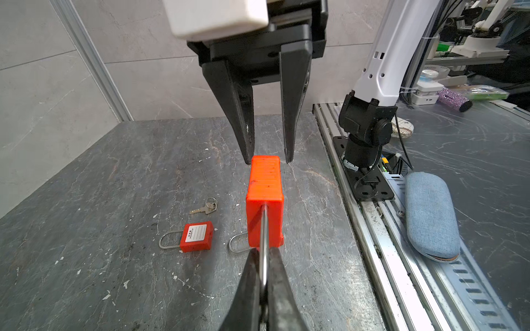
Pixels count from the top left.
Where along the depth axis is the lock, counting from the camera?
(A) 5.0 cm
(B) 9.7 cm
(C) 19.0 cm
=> (B)
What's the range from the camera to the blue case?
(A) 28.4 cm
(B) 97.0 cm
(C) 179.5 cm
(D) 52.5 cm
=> (A)
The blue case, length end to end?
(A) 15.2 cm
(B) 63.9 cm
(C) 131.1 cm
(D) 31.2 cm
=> (A)
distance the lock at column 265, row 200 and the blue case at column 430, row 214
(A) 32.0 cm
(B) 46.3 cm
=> (A)
